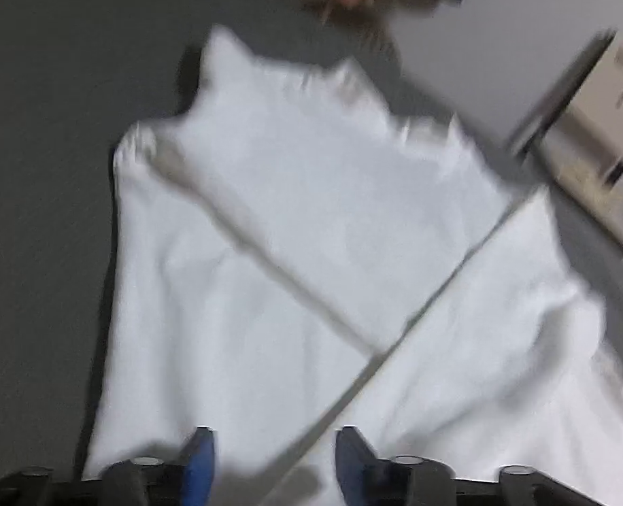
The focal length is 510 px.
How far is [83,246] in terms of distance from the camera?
0.680ft

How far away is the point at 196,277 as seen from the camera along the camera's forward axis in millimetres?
228

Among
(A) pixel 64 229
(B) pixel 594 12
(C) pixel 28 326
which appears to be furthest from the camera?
(B) pixel 594 12

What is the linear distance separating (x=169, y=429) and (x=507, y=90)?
1.869 m

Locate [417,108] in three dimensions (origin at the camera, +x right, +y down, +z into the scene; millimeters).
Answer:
(138, -190, 646)

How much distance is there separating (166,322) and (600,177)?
2.000 m

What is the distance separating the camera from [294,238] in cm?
28.4

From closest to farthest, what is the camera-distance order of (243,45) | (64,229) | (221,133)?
(64,229) → (221,133) → (243,45)

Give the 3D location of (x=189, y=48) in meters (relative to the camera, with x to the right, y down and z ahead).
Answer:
(-0.104, -0.183, 0.422)

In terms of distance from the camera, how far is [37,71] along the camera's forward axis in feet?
0.923

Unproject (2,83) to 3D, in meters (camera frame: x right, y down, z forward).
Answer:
(-0.180, -0.107, 0.255)

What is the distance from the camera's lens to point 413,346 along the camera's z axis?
26.9cm

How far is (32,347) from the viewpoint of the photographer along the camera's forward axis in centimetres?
16.1

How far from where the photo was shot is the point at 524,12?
5.164 feet

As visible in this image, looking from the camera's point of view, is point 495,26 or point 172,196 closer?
point 172,196

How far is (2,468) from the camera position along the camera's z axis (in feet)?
0.414

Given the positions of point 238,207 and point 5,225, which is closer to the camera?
point 5,225

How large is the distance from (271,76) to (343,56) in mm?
258

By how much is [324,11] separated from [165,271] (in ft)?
5.116

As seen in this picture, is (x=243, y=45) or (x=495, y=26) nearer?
(x=243, y=45)

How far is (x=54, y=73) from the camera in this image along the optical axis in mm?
290

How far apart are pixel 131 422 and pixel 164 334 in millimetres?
43

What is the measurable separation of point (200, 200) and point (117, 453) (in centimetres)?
15.1
